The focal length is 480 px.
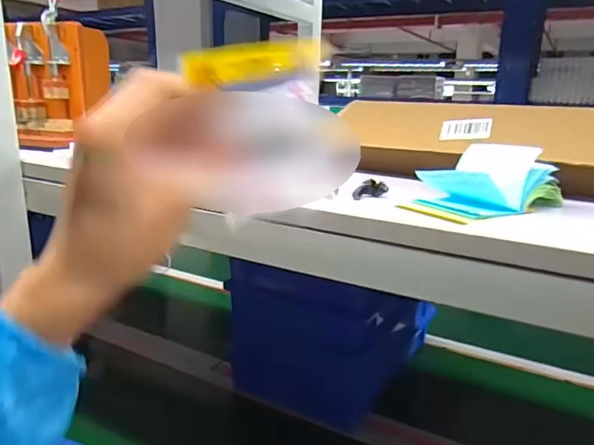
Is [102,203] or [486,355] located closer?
[102,203]

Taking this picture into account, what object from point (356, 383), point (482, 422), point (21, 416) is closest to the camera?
point (21, 416)

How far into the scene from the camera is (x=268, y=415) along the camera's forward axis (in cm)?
99.3

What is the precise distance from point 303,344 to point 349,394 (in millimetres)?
125

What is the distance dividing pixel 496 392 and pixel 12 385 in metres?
1.210

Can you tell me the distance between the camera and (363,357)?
2.916 ft

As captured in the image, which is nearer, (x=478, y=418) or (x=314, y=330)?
(x=314, y=330)

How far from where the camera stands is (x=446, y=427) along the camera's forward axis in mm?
1262

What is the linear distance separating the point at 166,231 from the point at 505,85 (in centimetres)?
251.3

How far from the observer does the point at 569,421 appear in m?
1.090

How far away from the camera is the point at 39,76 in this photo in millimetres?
723

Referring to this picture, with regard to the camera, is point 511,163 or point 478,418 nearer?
point 511,163

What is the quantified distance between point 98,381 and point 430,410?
846 millimetres

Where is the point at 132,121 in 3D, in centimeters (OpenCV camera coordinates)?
(-8.4, -5.2, 24.9)

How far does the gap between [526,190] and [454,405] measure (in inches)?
41.18

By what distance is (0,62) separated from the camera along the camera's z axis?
548 mm

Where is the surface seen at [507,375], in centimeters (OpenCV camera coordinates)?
(52.2, 37.9, 115.8)

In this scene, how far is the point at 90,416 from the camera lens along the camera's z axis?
102.8 cm

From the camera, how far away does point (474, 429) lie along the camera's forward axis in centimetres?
123.6

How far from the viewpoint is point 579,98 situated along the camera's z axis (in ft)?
7.202

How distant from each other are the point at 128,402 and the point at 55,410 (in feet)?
2.766

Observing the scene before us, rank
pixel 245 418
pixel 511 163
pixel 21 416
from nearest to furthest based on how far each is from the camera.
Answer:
1. pixel 21 416
2. pixel 511 163
3. pixel 245 418

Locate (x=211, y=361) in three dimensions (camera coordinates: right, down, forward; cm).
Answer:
(-18.1, 29.5, 101.5)
